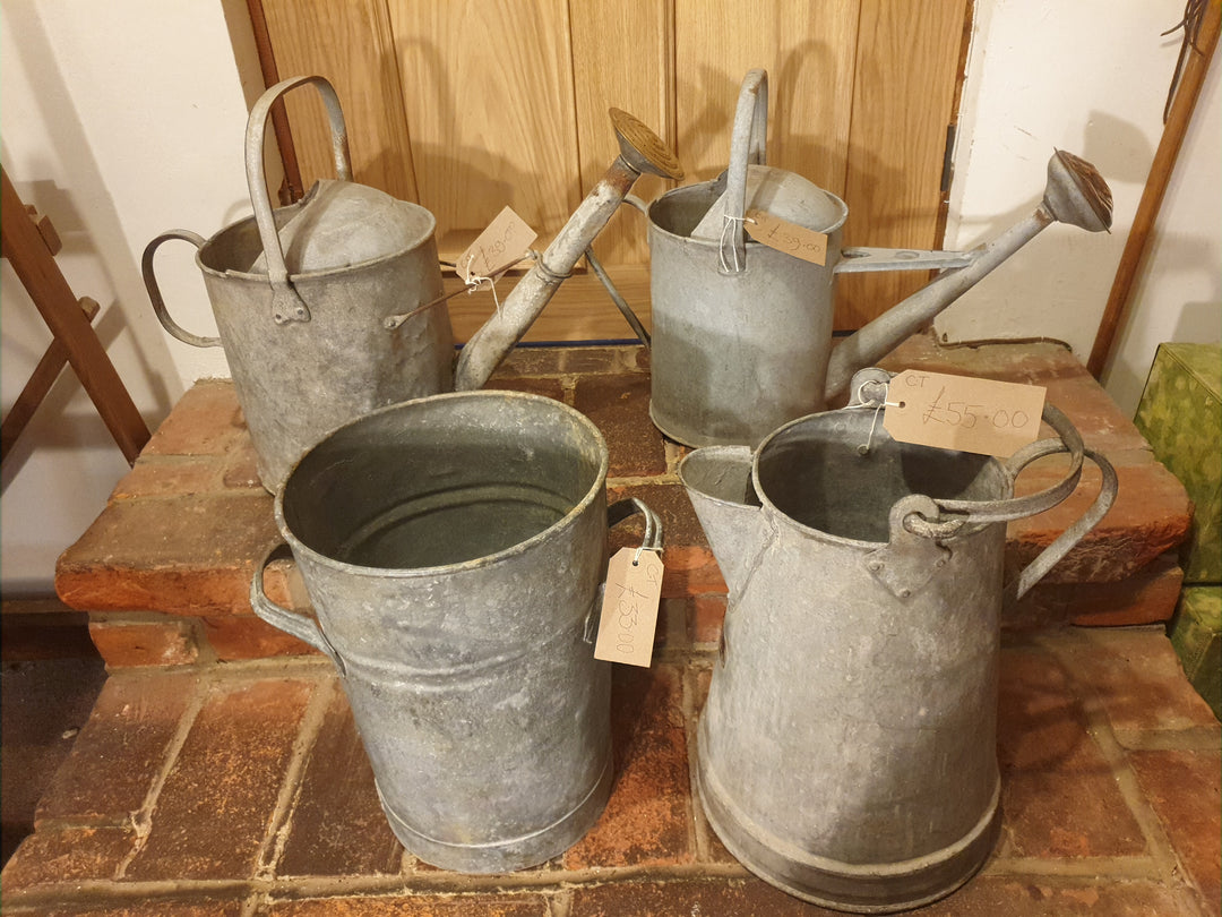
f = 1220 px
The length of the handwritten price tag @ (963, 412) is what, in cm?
12.3 centimeters
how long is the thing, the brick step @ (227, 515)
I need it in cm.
128.0 centimeters
